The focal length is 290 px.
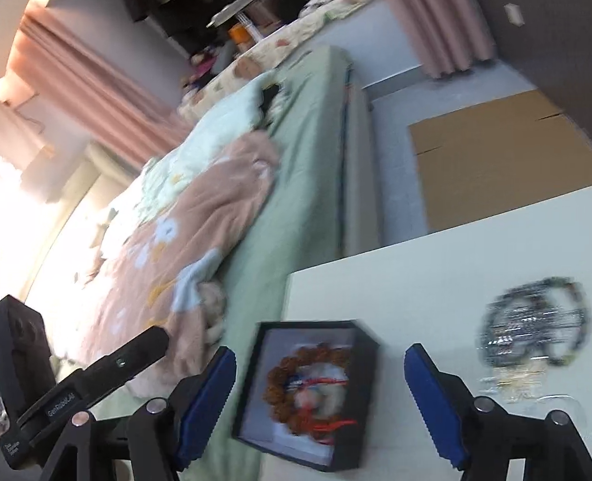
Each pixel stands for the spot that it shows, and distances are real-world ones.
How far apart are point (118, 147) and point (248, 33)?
1.368m

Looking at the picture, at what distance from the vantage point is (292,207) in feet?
1.622

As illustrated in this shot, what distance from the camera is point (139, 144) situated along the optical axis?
1950 millimetres

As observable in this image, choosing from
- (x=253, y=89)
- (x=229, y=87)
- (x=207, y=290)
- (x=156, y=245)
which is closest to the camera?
(x=207, y=290)

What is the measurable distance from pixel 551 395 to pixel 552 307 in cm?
7.1

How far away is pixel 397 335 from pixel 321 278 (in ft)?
0.407

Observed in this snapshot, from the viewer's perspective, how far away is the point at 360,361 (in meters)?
0.203

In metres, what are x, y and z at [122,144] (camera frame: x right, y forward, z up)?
(-1.404, 1.940, 0.810)

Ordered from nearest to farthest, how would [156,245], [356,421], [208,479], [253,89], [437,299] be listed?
[356,421] < [437,299] < [208,479] < [156,245] < [253,89]

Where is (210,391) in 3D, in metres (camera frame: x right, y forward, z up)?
(-0.030, 0.085, -0.050)

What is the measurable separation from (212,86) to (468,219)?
1.679m

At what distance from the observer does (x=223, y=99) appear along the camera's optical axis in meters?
0.968

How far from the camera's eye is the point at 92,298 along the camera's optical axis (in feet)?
3.637

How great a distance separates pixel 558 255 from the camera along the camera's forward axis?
0.172m

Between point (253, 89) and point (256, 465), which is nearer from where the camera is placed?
point (256, 465)

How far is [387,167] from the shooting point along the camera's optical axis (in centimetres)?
111.5

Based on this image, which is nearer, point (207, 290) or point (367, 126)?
point (207, 290)

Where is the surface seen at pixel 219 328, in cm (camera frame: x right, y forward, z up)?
(-11.3, 39.6, -12.5)

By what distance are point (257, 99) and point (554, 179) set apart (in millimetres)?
955

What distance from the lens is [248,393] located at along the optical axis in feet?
0.777

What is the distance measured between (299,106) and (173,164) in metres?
0.574

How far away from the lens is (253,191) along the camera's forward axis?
569 millimetres

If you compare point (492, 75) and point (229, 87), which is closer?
point (492, 75)
